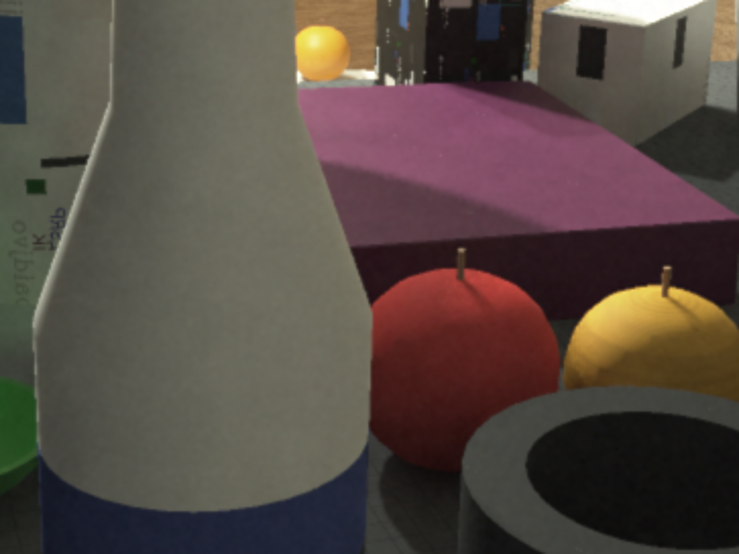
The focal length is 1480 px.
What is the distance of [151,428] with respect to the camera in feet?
0.804

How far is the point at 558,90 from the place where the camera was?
887mm

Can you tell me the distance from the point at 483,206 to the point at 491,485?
256 mm

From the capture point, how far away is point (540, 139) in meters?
0.737

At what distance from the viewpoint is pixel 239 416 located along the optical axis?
24.5 cm

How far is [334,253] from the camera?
10.09 inches

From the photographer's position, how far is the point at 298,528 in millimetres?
258

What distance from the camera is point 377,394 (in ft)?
1.569

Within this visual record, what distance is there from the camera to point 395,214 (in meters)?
0.623

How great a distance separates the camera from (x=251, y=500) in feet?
0.825

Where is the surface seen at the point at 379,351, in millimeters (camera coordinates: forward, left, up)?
(478, -3, -24)

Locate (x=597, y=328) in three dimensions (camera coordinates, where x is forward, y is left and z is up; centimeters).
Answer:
(49.2, -7.6, -1.7)

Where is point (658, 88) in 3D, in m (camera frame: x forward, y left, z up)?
(0.887, -0.175, 0.114)
